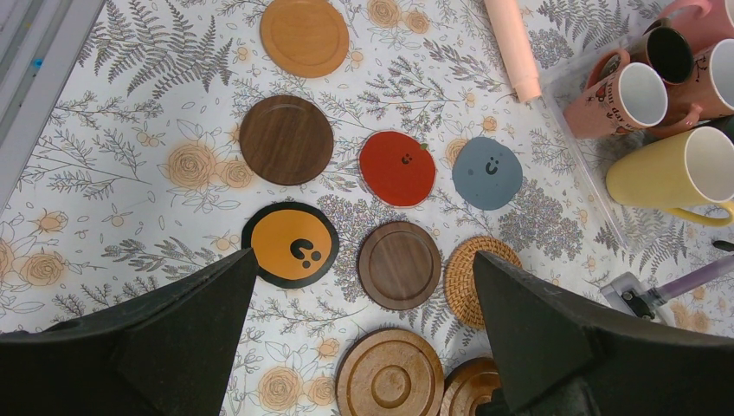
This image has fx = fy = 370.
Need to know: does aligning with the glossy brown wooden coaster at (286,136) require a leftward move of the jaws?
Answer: yes
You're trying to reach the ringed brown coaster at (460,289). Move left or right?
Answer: right
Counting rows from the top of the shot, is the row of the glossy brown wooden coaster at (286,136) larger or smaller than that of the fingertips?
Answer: smaller
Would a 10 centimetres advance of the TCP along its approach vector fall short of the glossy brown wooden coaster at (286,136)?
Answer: yes
